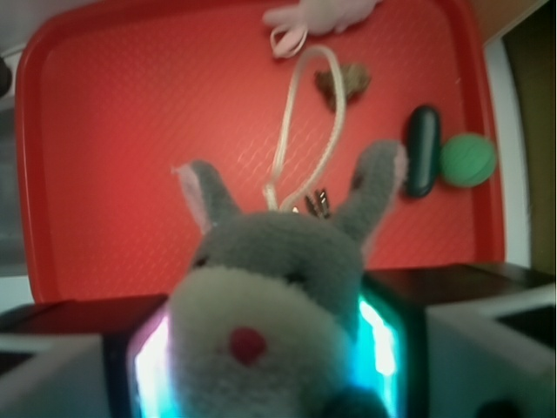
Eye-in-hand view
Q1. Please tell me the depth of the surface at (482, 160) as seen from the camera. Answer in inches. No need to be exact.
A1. 8 in.

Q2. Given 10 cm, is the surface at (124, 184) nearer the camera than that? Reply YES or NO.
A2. NO.

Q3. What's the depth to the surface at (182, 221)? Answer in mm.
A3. 246 mm.

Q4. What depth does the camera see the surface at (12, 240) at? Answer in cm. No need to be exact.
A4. 26 cm.

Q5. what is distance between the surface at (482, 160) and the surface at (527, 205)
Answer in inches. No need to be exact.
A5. 3 in.

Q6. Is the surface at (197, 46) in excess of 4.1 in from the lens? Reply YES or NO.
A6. YES.

